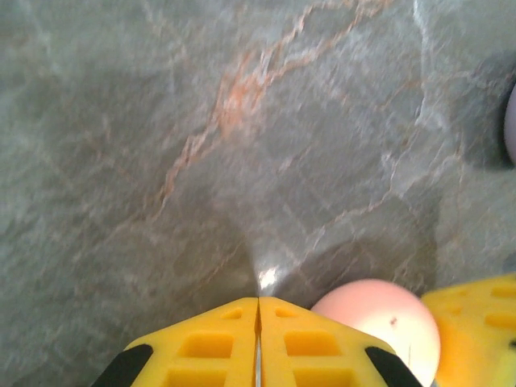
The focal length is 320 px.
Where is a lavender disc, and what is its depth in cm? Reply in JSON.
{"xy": [512, 121], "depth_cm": 11.0}
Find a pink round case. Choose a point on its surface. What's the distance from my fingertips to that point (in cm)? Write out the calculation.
Where the fingertips would meet: at (258, 311), depth ≈ 9.4 cm
Pink round case: at (379, 318), depth ≈ 8.7 cm
Ahead = object depth − fingertip depth = 8.7 − 9.4 = -0.7 cm
Right of the fingertips ≈ 3.4 cm
Down from the fingertips ≈ 0.0 cm
Straight-line distance = √(ahead² + right² + down²) = √((-0.7)² + 3.4² + 0.0²) = 3.5 cm
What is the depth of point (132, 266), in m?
0.077
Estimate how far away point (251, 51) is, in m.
0.076
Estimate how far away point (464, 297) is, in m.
0.108
